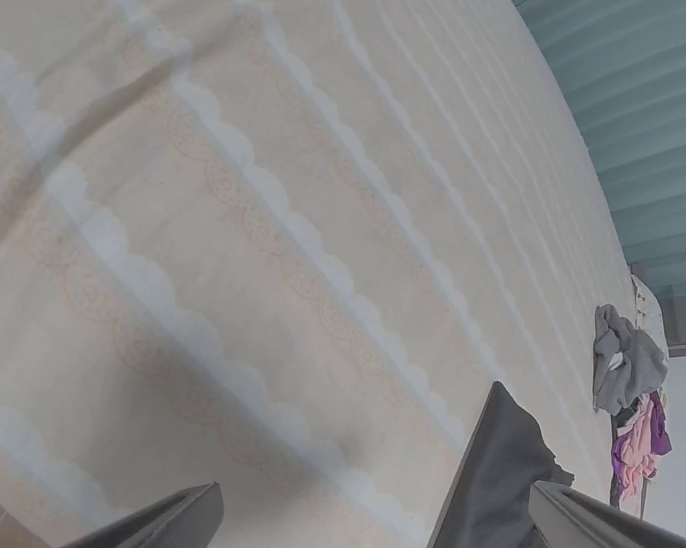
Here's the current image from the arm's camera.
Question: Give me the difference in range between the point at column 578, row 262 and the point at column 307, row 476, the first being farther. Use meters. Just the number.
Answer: 0.377

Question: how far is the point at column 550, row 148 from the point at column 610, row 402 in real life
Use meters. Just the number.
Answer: 0.486

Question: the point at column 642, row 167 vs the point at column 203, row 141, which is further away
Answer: point at column 642, row 167

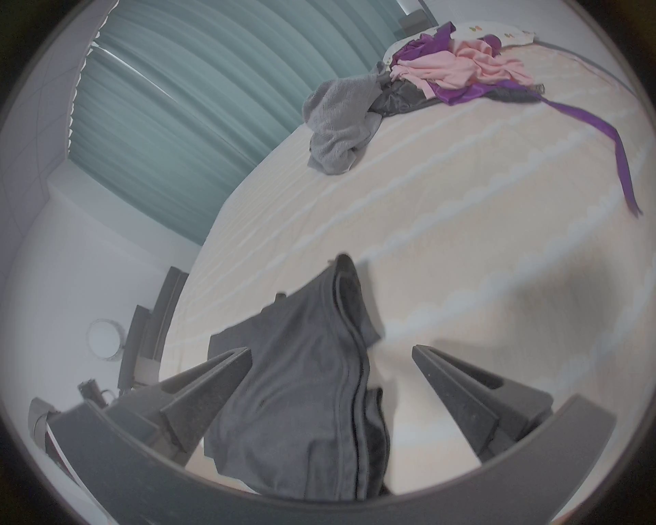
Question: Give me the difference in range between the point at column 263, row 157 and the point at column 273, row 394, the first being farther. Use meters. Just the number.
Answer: 1.228

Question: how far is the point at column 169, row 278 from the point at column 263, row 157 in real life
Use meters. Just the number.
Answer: 1.906

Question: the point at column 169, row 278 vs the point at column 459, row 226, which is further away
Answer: point at column 169, row 278

